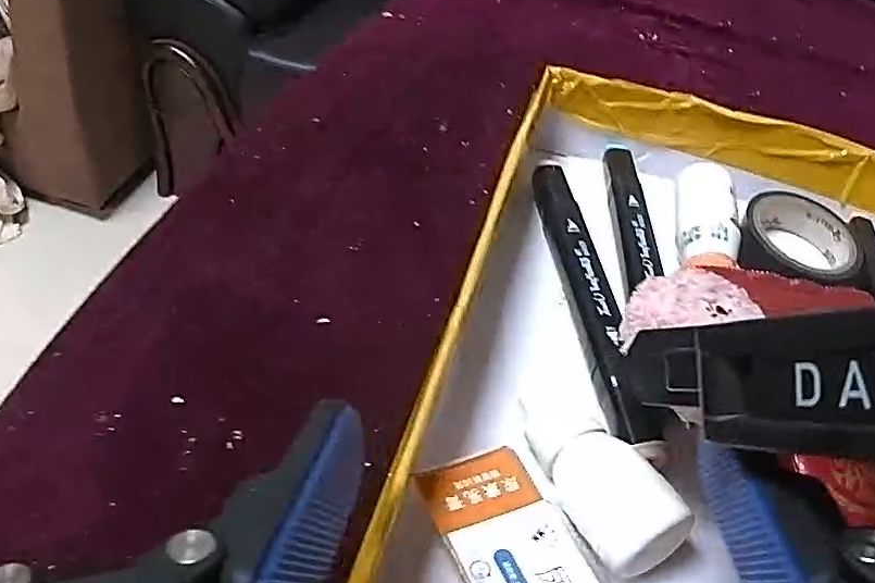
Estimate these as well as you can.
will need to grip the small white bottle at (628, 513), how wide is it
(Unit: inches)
1.0 inches.
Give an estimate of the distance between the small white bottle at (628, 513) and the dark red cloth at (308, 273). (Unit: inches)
5.6 inches.
